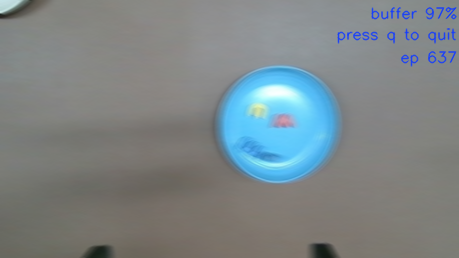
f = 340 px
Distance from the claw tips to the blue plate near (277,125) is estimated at 43.7 centimetres.
